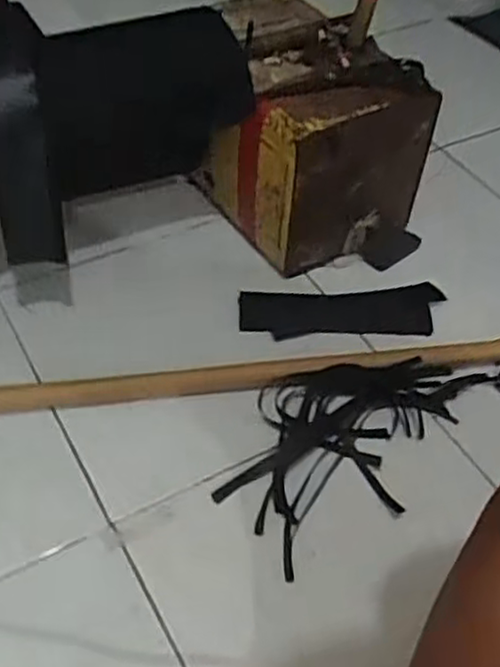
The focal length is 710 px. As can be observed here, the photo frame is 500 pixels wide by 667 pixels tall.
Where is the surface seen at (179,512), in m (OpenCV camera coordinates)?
(-0.077, 0.195, 0.767)

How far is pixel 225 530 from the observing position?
0.756m

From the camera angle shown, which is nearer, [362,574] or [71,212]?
[362,574]

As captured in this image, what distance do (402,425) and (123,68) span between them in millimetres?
556

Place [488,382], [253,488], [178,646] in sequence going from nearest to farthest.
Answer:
[178,646], [253,488], [488,382]

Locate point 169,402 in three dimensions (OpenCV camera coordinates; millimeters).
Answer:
(-102, 87, 894)

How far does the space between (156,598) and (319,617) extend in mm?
162

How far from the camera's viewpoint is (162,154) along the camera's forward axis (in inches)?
45.52

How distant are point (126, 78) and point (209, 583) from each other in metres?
0.627

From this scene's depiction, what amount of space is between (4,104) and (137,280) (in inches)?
11.16

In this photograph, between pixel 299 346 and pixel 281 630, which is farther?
pixel 299 346

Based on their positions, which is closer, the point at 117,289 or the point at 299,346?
the point at 299,346

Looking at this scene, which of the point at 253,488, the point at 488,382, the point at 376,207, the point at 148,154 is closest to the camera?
the point at 253,488

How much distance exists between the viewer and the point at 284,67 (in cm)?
92.3

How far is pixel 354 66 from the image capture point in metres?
0.916

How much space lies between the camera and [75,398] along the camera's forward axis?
33.72 inches

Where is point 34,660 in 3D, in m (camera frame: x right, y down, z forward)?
(-0.203, 0.307, 0.656)

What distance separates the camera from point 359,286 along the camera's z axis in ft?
3.303

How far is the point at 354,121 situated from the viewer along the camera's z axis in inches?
34.52

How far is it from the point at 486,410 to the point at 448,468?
10.4 centimetres

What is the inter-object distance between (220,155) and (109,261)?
221mm

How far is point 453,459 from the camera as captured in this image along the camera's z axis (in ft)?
2.680

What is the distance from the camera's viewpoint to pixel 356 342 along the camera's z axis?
923mm
